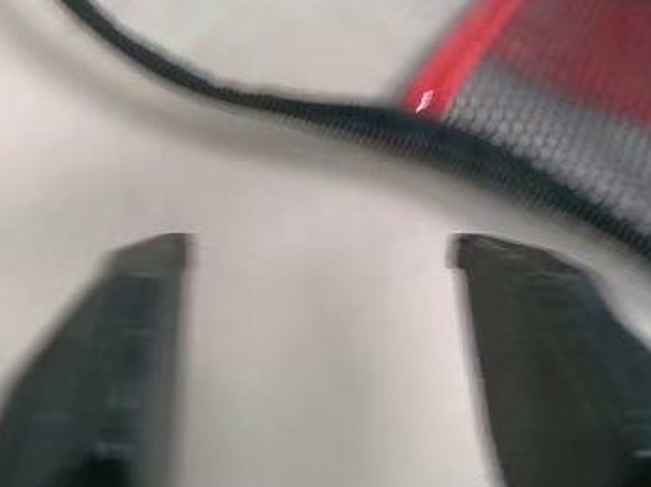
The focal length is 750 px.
**Which one's nearer, the spot at (563, 377) or the spot at (625, 106)? Answer in a sentence.**
Comparing the spot at (563, 377) with the spot at (625, 106), the nearer to the camera is the spot at (563, 377).

**Is the spot at (523, 258) more distant from the camera than 20cm?**
No.

**Can you tell how far the spot at (550, 269) is from the camera? Answer in a sentence.**
Looking through the camera, the spot at (550, 269) is about 8.9cm away.

**Can you tell how far the spot at (640, 46) is from the camera? Answer in a sentence.**
The distance between the lens and the spot at (640, 46) is 18.6cm.

**How far away from the viewer does the spot at (619, 4) sit? Answer in a sentence.**
Relative to the camera, the spot at (619, 4) sits at a depth of 19.3cm.

